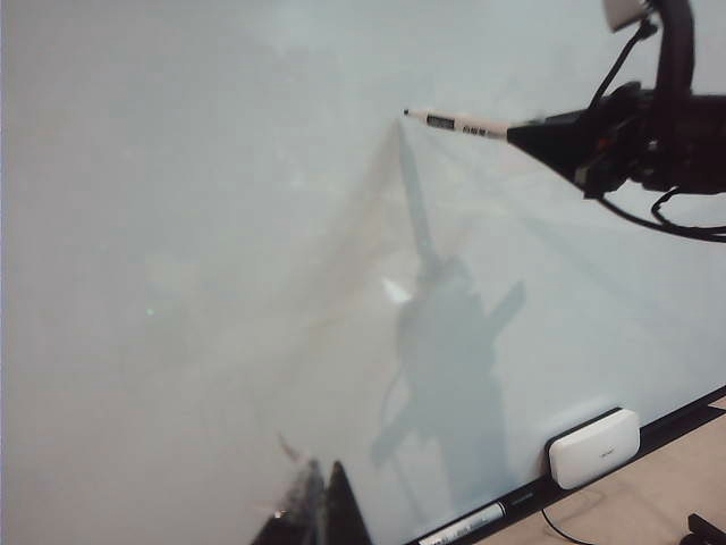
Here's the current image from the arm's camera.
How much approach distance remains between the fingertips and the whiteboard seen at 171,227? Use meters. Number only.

0.315

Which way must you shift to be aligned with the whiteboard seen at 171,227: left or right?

left

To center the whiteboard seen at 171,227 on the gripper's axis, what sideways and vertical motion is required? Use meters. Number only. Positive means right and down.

-0.155, 0.089

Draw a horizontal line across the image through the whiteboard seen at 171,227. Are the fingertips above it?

no

